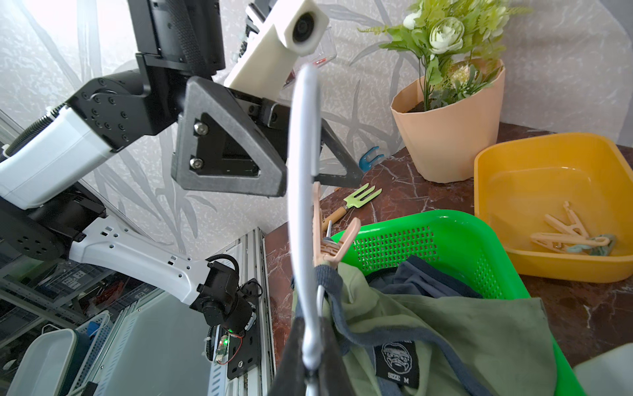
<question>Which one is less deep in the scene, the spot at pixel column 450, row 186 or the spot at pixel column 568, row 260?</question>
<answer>spot at pixel column 568, row 260</answer>
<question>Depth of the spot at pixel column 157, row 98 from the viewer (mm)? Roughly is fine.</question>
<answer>213</answer>
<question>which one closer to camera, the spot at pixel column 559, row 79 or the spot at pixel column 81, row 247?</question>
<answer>spot at pixel column 81, row 247</answer>
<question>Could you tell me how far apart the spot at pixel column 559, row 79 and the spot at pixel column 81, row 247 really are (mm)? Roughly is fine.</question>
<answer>871</answer>
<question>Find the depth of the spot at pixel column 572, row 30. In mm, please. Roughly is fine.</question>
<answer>386</answer>
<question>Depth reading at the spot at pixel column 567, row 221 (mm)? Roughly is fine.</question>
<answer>336</answer>
